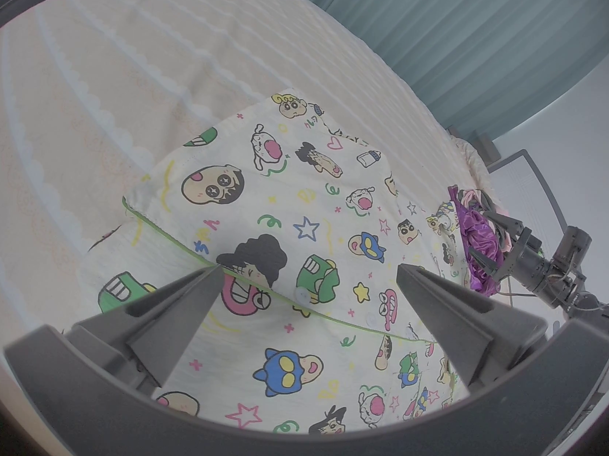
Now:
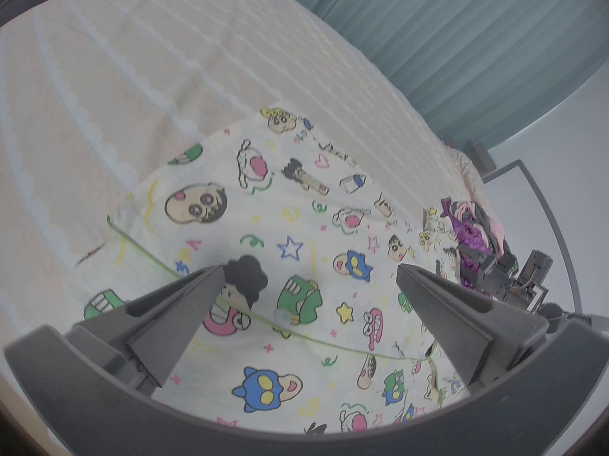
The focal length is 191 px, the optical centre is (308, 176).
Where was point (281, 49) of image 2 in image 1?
[287, 39]
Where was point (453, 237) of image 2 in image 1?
[459, 224]
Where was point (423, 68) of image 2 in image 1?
[426, 58]
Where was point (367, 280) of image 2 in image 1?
[381, 260]
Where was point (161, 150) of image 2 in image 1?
[176, 133]
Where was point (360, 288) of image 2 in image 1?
[375, 269]
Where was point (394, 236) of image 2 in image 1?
[406, 220]
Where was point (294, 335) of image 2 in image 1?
[314, 314]
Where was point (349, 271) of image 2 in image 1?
[364, 251]
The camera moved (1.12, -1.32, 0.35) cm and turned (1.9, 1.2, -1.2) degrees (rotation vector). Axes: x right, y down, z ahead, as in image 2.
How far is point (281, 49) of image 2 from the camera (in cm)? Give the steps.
In image 1: (287, 39)
Lens distortion: too large to triangulate
Depth by eye ≈ 37.9 cm
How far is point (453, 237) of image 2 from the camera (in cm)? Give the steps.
In image 1: (459, 224)
Lens distortion: too large to triangulate
Depth by eye ≈ 39.6 cm
